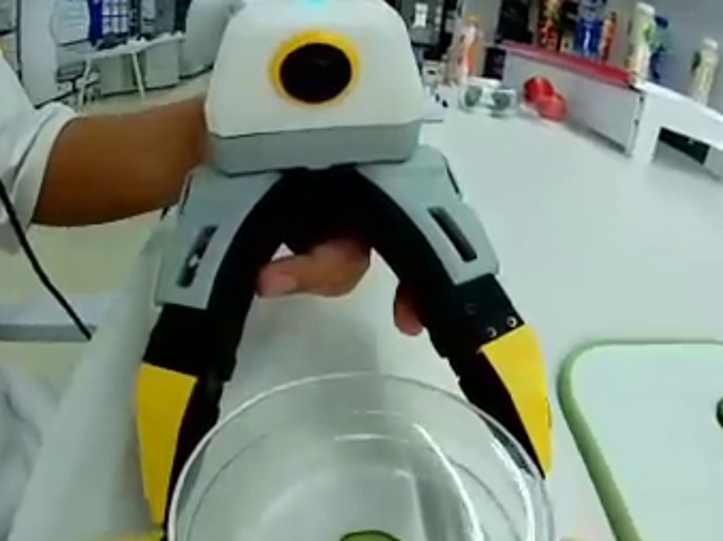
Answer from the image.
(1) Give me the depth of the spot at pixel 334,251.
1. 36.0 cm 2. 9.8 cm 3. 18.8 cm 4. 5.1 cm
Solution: 3
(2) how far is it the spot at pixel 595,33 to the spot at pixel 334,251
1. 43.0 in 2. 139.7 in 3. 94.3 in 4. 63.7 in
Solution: 1
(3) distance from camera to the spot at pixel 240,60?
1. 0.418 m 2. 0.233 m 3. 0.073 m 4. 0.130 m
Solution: 4
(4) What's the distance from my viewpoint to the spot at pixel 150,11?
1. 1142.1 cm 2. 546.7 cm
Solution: 2
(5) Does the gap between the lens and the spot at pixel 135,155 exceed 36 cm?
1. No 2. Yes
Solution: 1
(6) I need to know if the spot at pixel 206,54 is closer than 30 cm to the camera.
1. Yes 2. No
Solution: 1
